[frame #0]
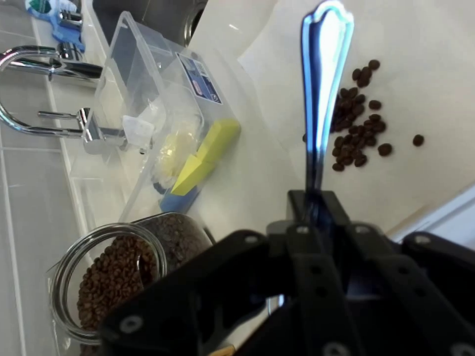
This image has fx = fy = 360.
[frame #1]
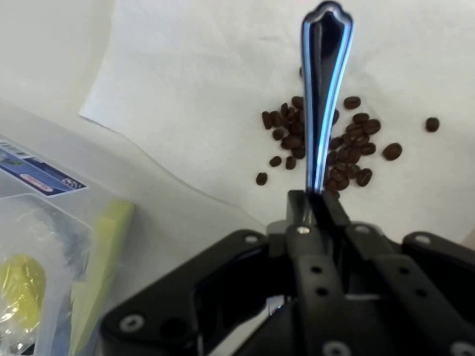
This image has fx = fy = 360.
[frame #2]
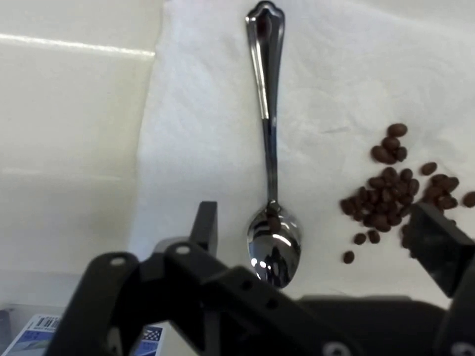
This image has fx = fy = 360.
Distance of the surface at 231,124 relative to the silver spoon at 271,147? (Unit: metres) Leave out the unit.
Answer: 0.028
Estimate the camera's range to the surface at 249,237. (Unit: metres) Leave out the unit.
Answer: 0.237
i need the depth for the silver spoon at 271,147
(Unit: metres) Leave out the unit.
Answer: 0.216
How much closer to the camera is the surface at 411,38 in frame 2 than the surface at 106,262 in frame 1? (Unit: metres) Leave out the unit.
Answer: 0.085
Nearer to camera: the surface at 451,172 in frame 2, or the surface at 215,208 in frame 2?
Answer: surface at 215,208 in frame 2
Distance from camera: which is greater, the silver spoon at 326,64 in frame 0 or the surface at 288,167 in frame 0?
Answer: surface at 288,167 in frame 0
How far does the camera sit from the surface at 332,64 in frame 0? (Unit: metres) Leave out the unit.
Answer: 0.142
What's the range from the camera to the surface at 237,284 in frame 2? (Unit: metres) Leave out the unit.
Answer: 0.091
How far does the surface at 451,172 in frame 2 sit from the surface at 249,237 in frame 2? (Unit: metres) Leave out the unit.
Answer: 0.133
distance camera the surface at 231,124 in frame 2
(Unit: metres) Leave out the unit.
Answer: 0.212
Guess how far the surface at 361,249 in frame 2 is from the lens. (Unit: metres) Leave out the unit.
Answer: 0.249
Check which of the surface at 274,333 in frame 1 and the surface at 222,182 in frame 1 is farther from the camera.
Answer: surface at 222,182 in frame 1
